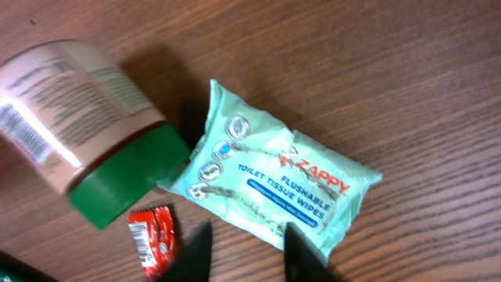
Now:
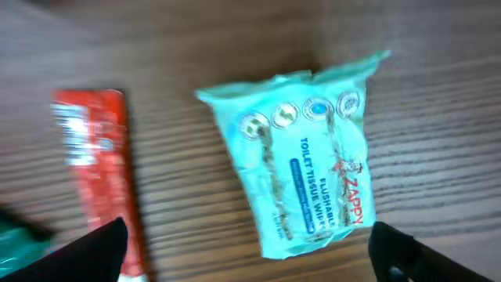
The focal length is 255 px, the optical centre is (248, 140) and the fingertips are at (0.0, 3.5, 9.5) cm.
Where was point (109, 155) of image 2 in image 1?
[165, 256]
